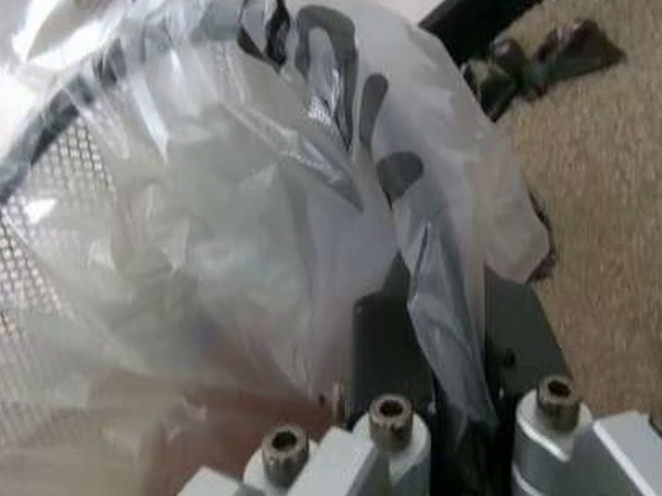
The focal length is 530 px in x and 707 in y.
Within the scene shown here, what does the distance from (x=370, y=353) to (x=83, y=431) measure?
15.3 centimetres

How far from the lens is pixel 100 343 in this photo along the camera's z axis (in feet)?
0.67

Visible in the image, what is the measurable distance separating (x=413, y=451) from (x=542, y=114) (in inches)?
13.89

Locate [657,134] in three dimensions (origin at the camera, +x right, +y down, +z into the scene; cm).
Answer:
(21.2, -5.6, 32.6)

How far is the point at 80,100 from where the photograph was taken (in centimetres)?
17.7

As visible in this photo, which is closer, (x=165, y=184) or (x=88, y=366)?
(x=165, y=184)

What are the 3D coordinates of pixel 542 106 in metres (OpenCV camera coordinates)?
(0.161, -0.081, 0.391)

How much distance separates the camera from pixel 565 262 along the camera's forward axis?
1.120 ft

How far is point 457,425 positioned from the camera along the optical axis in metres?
0.09

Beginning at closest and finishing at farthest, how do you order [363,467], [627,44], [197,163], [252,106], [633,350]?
[363,467] < [252,106] < [197,163] < [633,350] < [627,44]

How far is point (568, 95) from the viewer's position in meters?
0.38

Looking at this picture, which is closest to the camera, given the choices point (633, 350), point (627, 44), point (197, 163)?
point (197, 163)

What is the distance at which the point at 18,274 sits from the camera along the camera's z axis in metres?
0.20

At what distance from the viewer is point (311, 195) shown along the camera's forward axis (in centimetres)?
15.2

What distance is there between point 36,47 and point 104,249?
19.7cm

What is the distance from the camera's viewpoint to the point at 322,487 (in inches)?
2.81

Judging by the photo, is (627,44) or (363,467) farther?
(627,44)

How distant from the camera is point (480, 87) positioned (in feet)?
1.43

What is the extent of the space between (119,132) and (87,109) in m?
0.01

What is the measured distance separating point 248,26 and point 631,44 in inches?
13.07

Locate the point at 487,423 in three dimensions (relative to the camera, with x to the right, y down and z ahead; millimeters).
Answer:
(28, 24, 92)

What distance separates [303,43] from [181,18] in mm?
48

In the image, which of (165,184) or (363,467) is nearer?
(363,467)
